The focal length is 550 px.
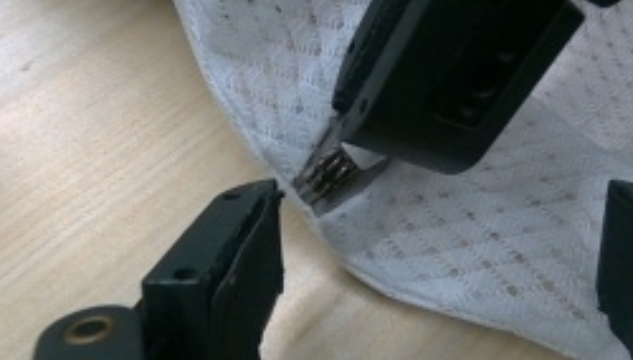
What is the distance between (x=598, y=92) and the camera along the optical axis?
5.46 inches

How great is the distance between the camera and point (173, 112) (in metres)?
0.153

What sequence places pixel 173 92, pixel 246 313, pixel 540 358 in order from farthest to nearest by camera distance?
pixel 173 92, pixel 540 358, pixel 246 313

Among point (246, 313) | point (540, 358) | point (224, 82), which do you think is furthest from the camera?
point (224, 82)

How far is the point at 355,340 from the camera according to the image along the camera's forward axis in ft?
0.377

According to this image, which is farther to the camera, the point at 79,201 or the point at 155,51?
the point at 155,51

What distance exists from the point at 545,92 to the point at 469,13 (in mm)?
76

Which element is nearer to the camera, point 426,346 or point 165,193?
point 426,346

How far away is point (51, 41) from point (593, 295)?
0.529 feet

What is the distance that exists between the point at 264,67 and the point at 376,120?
0.050 meters

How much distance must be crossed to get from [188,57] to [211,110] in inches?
0.85

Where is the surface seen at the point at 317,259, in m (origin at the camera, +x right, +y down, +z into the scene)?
(0.001, 0.018, 0.125)

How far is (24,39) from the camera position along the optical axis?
17.3 centimetres

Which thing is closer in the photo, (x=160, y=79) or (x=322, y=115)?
(x=322, y=115)

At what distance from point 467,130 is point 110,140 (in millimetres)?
100

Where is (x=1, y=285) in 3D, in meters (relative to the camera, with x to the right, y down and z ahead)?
(-0.068, 0.023, 0.132)

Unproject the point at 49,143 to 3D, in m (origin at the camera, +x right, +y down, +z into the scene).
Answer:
(-0.067, -0.009, 0.151)

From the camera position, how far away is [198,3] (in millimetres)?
130

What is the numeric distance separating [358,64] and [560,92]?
0.225ft

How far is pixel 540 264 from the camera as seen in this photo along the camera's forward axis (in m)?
0.112

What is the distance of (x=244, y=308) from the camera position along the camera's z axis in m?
0.074

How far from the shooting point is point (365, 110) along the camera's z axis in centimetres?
8.9

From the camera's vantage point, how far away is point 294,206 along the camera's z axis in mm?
132
